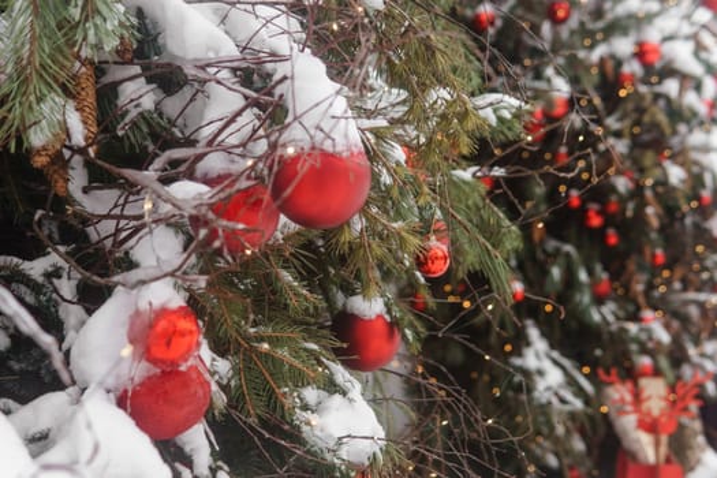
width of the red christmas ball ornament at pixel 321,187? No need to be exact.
10cm
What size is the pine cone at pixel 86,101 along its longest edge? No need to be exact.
Maybe 10cm.
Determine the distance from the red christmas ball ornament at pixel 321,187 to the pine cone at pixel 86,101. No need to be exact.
I'd say 30cm.
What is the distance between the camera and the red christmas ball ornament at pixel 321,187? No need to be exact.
Its depth is about 117cm.
